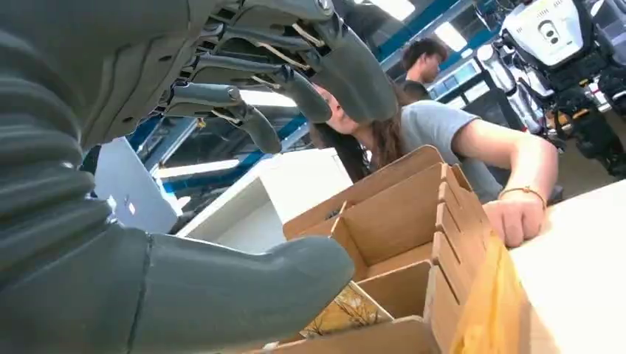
<question>How far do you reckon the spot at (347,313) is from the point at (246,194) in inches? Reply in plain English.</question>
<answer>Taking depth into account, the spot at (347,313) and the point at (246,194) are 15.6 inches apart.</answer>
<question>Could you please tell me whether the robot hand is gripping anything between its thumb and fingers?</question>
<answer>No, there is nothing gripped between its thumb and fingers.</answer>
<question>Find which of the spot at (347,313) and the point at (458,226) lies farther from the camera. Reply in plain English.</question>
<answer>Depth comparison of the spot at (347,313) and the point at (458,226): the farther is the point at (458,226).</answer>
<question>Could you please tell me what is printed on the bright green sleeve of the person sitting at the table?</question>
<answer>The sleeve is grey, not green.</answer>
<question>Please report the distance between the lens and the point at (458,226). Give it in inches. Reply in plain English.</question>
<answer>The distance from the camera to the point at (458,226) is 6.9 inches.</answer>
<question>Give the depth of the point at (458,292) relative to the camera. Give it in inches. Reply in plain English.</question>
<answer>Along the camera's viewing axis, the point at (458,292) is 5.6 inches out.</answer>
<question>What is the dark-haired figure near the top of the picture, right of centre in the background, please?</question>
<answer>It is a person with short dark hair wearing a dark top.</answer>
